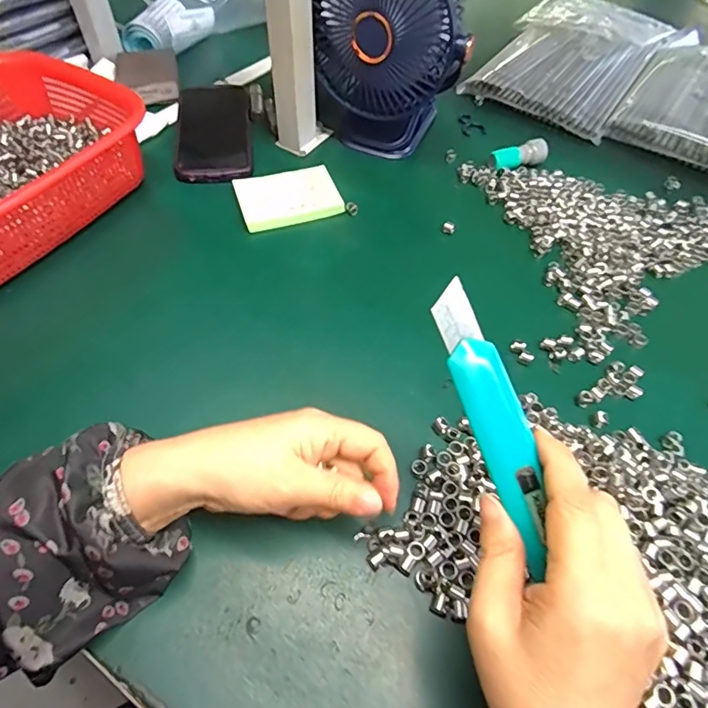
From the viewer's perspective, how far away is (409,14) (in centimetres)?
45.7

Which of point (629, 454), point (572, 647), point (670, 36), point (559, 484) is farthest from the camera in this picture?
point (670, 36)

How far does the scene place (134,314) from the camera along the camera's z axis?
1.447 feet

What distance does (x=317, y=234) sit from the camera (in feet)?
1.56

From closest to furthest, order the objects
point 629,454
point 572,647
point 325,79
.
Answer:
point 572,647 < point 629,454 < point 325,79

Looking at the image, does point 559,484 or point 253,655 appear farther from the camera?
point 253,655

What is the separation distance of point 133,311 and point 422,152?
0.35 meters

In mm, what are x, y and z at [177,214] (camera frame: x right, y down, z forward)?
(-170, -135, 473)

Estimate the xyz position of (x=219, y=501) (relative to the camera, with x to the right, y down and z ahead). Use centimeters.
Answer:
(-7.0, 7.6, 25.4)

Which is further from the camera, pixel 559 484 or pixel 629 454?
pixel 629 454

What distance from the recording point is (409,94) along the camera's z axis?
0.49 m

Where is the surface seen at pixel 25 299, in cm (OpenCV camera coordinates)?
(-27.9, -4.6, 41.7)

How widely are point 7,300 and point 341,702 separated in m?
0.40

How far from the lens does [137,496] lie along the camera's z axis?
0.806 feet

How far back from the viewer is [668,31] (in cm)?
71.7

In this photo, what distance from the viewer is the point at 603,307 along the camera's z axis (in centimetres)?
41.6

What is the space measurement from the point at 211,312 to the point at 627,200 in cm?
43.8

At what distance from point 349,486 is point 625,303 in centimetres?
31.1

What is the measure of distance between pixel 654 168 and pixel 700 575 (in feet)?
1.47

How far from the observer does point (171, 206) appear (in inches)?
18.77

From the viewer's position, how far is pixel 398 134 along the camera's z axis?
535 mm

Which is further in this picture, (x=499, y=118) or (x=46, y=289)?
(x=499, y=118)

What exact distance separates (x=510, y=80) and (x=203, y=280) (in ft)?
1.54
